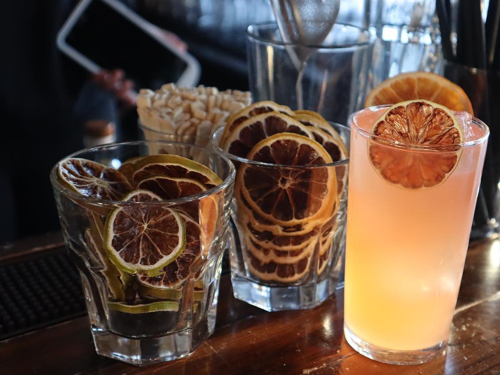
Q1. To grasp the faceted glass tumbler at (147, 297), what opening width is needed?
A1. 77 mm

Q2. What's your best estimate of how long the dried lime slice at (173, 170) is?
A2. 48 mm

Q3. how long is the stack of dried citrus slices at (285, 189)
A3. 103 mm

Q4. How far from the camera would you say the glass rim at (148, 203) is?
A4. 464 mm

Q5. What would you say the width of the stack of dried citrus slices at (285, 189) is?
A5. 63 mm

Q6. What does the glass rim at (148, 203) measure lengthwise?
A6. 95 mm

